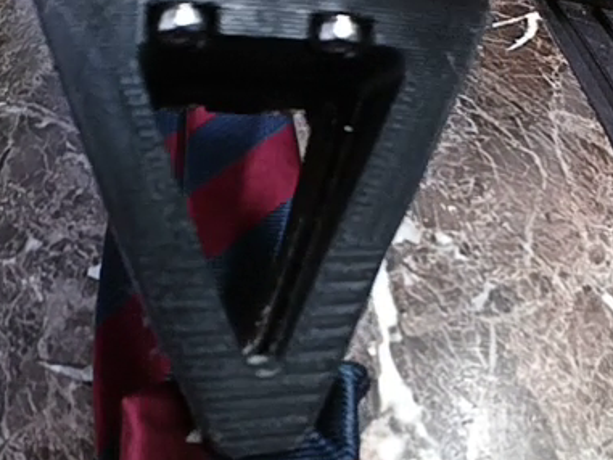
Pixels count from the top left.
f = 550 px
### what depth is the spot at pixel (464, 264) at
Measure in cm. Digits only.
15.4

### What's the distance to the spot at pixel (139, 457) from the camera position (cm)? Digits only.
7.4

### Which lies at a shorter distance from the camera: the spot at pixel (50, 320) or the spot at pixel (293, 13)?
spot at pixel (293, 13)

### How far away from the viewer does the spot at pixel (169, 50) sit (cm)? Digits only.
6.9

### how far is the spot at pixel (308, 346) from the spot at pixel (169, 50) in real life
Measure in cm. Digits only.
4.6

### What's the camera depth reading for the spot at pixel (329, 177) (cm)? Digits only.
8.6

